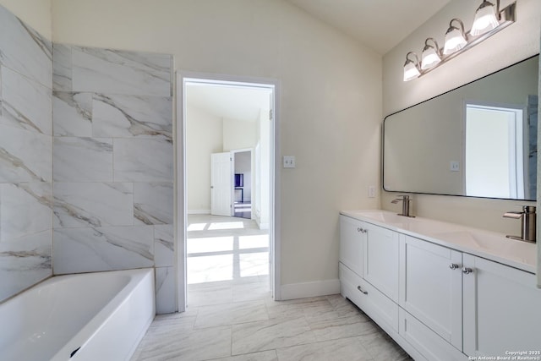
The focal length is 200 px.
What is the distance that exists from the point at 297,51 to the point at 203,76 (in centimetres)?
92

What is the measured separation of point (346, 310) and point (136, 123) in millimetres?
2398

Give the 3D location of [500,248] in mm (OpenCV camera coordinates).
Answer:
(1257, 375, 1122)

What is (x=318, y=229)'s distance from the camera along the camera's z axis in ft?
6.64

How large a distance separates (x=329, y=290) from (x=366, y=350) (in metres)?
0.66

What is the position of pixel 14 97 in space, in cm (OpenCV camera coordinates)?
(-165, -53, 132)

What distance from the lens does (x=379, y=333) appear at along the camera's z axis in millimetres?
1536

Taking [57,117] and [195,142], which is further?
[195,142]

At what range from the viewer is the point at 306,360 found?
1306 millimetres

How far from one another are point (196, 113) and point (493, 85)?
21.4ft

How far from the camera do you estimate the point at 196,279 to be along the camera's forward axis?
2354 millimetres

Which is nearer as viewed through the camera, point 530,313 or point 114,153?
point 530,313

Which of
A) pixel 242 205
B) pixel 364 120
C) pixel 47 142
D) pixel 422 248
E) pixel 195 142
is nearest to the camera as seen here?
pixel 422 248

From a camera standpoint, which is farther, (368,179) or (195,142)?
(195,142)

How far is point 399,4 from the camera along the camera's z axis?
64.3 inches

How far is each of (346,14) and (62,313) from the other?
10.6ft

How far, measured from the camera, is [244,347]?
4.65 feet

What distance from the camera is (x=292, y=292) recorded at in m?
1.96

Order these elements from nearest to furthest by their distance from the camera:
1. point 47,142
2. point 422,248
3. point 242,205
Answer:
point 422,248 < point 47,142 < point 242,205

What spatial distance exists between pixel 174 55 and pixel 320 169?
5.41 feet

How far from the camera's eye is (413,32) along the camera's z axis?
70.9 inches

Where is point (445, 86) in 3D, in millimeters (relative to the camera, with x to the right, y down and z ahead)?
(1336, -715, 1561)

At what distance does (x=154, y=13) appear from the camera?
172cm
